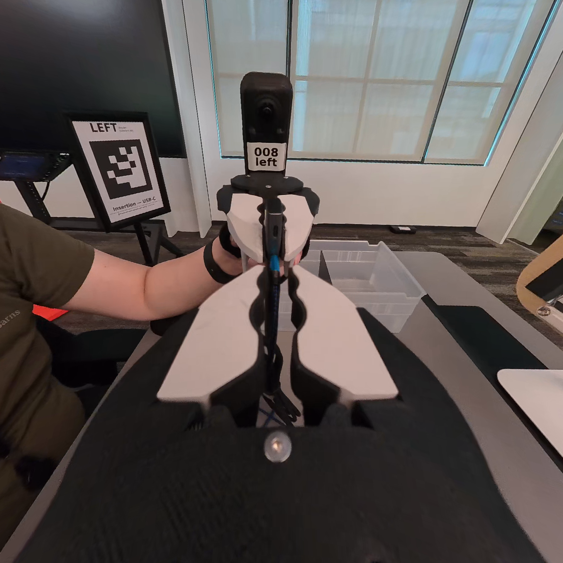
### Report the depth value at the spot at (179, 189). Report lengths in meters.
2.492 m or so.

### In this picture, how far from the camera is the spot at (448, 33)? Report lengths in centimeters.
Somewhere near 213.3 cm.

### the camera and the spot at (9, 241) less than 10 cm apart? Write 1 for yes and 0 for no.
0

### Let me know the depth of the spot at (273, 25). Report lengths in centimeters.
Roughly 209.8 cm.

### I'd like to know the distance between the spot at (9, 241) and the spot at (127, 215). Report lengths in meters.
It comes to 0.515 m.

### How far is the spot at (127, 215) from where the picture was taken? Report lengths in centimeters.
76.6 cm from the camera.

